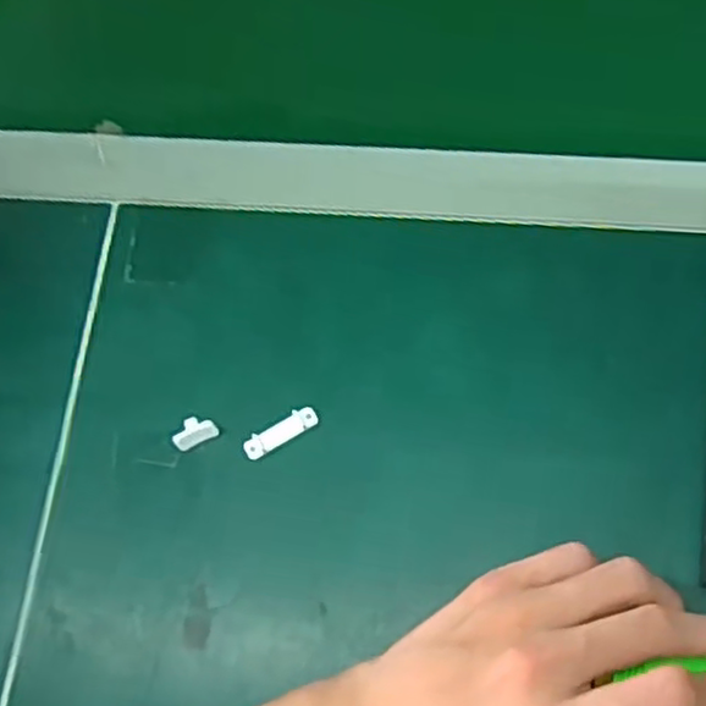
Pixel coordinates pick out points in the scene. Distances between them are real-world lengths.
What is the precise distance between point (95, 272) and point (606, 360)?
0.265m

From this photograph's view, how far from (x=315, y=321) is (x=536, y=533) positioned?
0.513 feet

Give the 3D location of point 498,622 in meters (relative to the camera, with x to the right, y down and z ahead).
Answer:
(0.055, 0.101, 0.285)

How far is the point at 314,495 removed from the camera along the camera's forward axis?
1.275ft

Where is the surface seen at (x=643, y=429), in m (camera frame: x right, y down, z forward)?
(0.140, 0.037, 0.368)

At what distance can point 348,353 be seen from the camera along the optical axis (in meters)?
0.417

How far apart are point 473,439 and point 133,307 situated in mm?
188

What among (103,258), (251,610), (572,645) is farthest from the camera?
(103,258)

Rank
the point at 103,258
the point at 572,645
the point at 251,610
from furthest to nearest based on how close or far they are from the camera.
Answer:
the point at 103,258
the point at 251,610
the point at 572,645

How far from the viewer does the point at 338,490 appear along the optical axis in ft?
1.271

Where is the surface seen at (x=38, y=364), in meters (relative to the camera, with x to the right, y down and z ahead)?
(-0.149, 0.011, 0.440)

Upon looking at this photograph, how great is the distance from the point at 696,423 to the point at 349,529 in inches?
6.74

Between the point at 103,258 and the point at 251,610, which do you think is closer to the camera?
the point at 251,610

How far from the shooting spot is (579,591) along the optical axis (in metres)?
0.283

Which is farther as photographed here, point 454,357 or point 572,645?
point 454,357

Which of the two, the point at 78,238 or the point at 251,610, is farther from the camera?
the point at 78,238

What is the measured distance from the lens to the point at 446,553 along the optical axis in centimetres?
37.2

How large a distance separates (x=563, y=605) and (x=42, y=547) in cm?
25.6

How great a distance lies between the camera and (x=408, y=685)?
295mm

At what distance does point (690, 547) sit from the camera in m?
0.339

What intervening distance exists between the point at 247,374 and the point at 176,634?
0.423 ft

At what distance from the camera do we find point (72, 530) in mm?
407

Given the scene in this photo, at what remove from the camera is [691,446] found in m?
0.354
